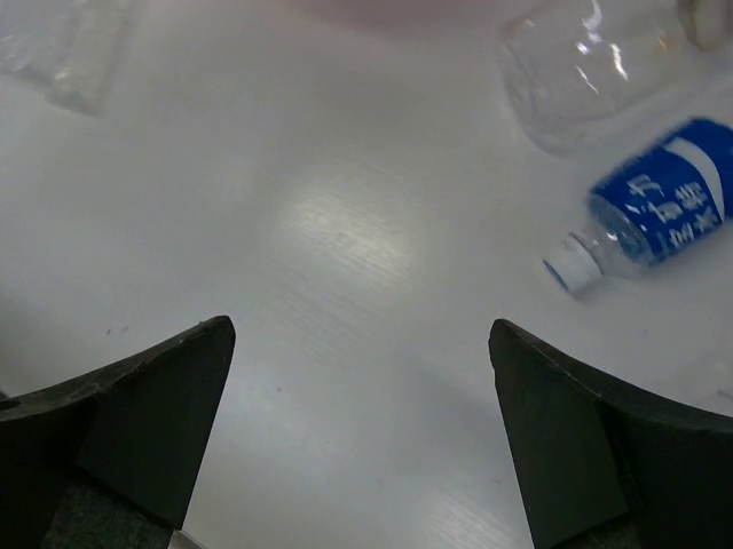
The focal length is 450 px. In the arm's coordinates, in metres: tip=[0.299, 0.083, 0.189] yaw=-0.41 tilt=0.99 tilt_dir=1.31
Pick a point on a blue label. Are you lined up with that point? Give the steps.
Blue label: pixel (672, 191)
Going straight down, the gripper lands at: (423, 323)
Error right in the picture ~ 0.139 m
Error up in the picture ~ 0.070 m
Picture right, in the arm's axes = (cos(yaw), sin(yaw)) = (cos(-0.41), sin(-0.41)) = (0.917, -0.399)
Picture up, in the arm's axes = (-sin(yaw), cos(yaw)) = (0.399, 0.917)
Move = error right * picture right + error up * picture up = 0.139 * (0.917, -0.399) + 0.070 * (0.399, 0.917) = (0.155, 0.009) m
Target = tip + move = (0.299, 0.083) + (0.155, 0.009) = (0.454, 0.092) m
Length of the move = sqrt(0.155**2 + 0.009**2) = 0.155 m
Lined up (within 0.02 m)? 0.155 >= 0.02, so no
